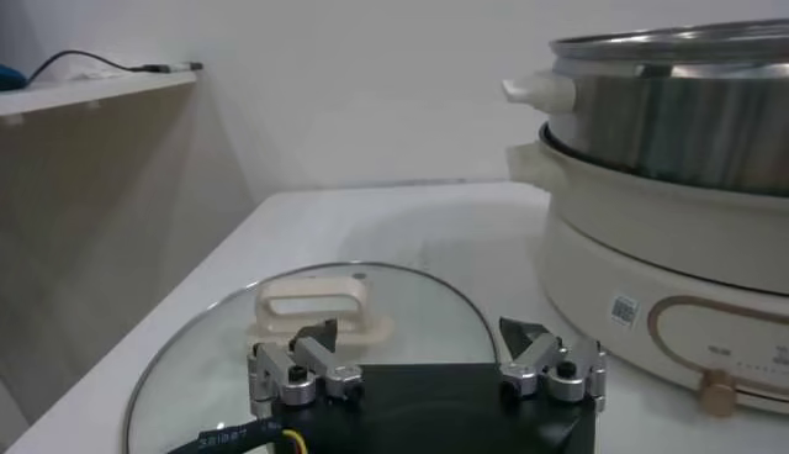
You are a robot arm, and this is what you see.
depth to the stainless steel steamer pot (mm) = 200
